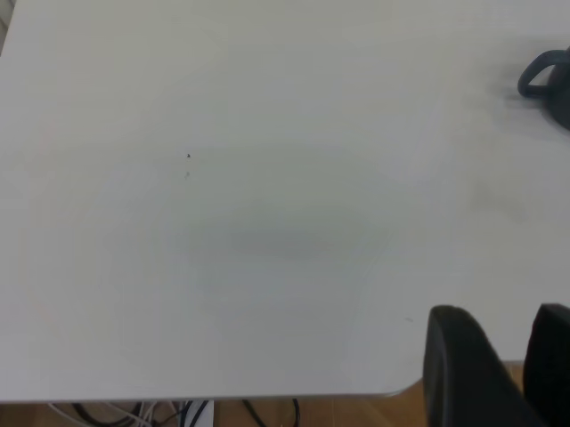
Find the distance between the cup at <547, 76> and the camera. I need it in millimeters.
587 millimeters
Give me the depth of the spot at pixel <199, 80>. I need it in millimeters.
596 millimeters
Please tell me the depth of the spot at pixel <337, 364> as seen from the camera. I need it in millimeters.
460 millimeters
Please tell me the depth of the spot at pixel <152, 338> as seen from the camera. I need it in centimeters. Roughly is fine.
47 centimeters
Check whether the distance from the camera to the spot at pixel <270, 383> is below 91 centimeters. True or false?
True
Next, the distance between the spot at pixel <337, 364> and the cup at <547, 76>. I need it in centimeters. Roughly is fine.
38 centimeters
